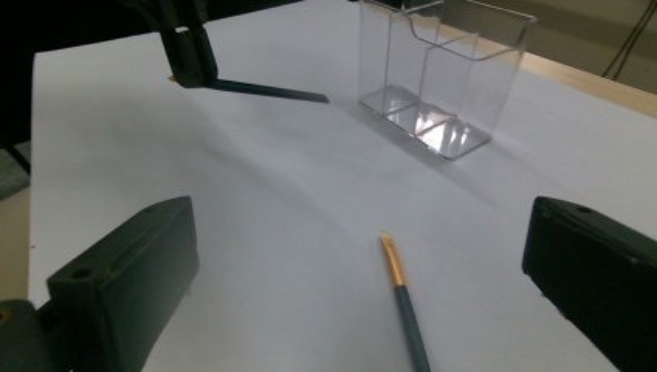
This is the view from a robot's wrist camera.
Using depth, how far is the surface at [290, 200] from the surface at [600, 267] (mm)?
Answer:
201 mm
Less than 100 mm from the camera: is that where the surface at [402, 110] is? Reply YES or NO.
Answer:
NO
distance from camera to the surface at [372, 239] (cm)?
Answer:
22.0 cm
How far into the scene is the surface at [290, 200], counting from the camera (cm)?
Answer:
24.9 cm
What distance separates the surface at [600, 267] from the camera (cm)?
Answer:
6.6 cm
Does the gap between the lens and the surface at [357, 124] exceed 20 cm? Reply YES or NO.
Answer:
YES
